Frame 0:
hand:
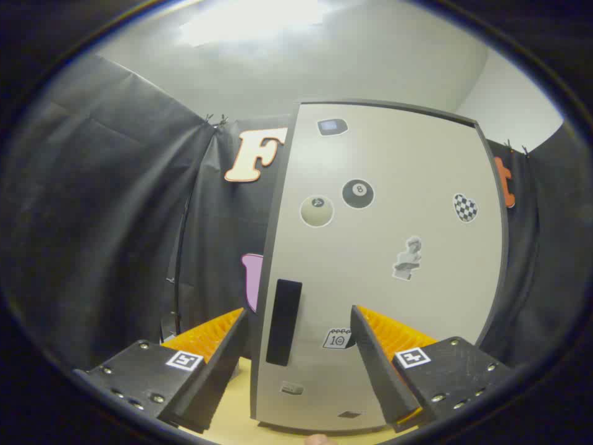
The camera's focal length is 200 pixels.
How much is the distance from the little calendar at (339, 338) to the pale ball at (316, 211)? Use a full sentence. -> The distance from the little calendar at (339, 338) to the pale ball at (316, 211) is 0.188 meters.
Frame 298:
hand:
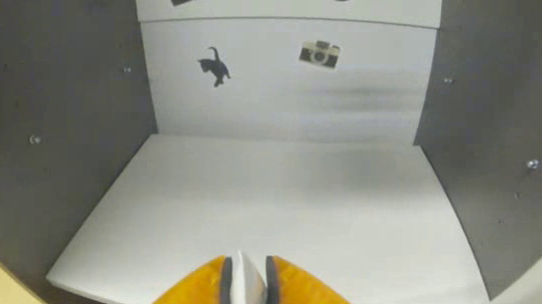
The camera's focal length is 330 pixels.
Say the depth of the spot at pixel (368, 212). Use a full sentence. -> The camera's distance to the spot at pixel (368, 212) comes out to 0.292 meters.
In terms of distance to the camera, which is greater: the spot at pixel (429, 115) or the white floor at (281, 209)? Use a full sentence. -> Of the spot at pixel (429, 115) and the white floor at (281, 209), the one sitting further away is the spot at pixel (429, 115).
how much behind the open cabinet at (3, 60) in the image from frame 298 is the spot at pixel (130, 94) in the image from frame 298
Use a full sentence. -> The spot at pixel (130, 94) in the image from frame 298 is farther from the camera than the open cabinet at (3, 60) in the image from frame 298 by 0.191 meters.
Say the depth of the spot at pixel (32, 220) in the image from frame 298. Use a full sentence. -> The camera sees the spot at pixel (32, 220) in the image from frame 298 at a depth of 0.197 meters.
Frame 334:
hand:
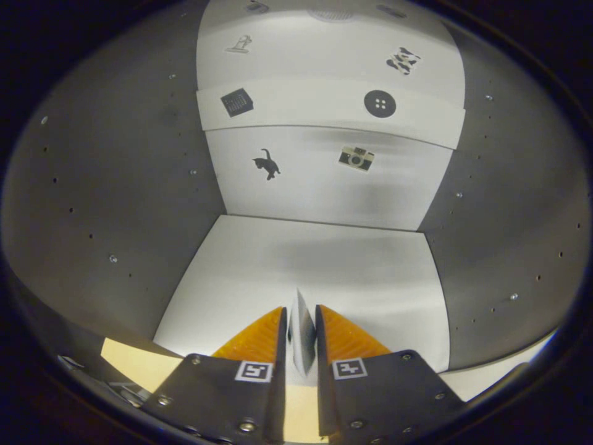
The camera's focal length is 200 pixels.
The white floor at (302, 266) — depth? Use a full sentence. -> Seen from the camera, the white floor at (302, 266) lies at a depth of 0.253 meters.
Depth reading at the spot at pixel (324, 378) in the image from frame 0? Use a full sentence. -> The z-distance from the camera to the spot at pixel (324, 378) in the image from frame 0 is 0.194 meters.
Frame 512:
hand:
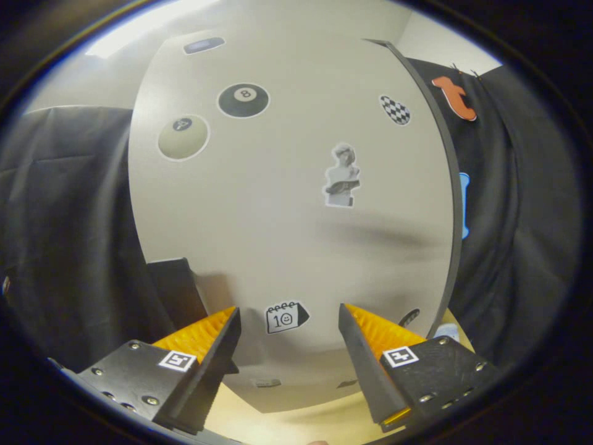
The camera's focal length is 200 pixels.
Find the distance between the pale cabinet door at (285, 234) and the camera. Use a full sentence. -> The camera is separated from the pale cabinet door at (285, 234) by 0.121 meters.
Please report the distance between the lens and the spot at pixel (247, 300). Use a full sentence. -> Seen from the camera, the spot at pixel (247, 300) lies at a depth of 0.118 meters.
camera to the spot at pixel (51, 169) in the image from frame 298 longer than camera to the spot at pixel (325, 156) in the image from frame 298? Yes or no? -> no
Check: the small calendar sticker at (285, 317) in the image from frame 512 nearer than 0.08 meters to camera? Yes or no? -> no
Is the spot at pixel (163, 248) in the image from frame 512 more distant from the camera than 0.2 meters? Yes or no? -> no
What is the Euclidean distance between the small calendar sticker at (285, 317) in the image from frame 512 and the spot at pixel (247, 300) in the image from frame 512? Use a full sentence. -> The spot at pixel (247, 300) in the image from frame 512 lies at a distance from the small calendar sticker at (285, 317) in the image from frame 512 of about 0.032 meters.
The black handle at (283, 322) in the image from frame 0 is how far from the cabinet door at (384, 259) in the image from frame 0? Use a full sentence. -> The direct distance between the cabinet door at (384, 259) in the image from frame 0 and the black handle at (283, 322) in the image from frame 0 works out to 0.152 meters.
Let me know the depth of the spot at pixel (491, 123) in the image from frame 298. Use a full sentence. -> The estimated depth of the spot at pixel (491, 123) in the image from frame 298 from the camera is 0.230 meters.
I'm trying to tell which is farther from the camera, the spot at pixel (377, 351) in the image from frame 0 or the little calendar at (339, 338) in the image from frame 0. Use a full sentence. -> Comparing how far the spot at pixel (377, 351) in the image from frame 0 and the little calendar at (339, 338) in the image from frame 0 are from the camera, the farther is the little calendar at (339, 338) in the image from frame 0.
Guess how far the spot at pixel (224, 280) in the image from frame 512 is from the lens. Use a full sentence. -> By my estimate, the spot at pixel (224, 280) in the image from frame 512 is 0.113 meters from the camera.
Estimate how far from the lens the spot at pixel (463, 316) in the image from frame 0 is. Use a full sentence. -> Relative to the camera, the spot at pixel (463, 316) in the image from frame 0 sits at a depth of 0.169 meters.
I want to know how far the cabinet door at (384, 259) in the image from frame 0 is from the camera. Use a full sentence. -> The cabinet door at (384, 259) in the image from frame 0 sits 0.221 meters from the camera.
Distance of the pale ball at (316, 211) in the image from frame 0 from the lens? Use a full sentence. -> The pale ball at (316, 211) in the image from frame 0 appears at a camera distance of 0.255 meters.
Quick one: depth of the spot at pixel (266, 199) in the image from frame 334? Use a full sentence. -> The spot at pixel (266, 199) in the image from frame 334 sits 0.325 meters from the camera.
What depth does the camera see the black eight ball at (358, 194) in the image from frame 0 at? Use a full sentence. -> Relative to the camera, the black eight ball at (358, 194) in the image from frame 0 sits at a depth of 0.247 meters.
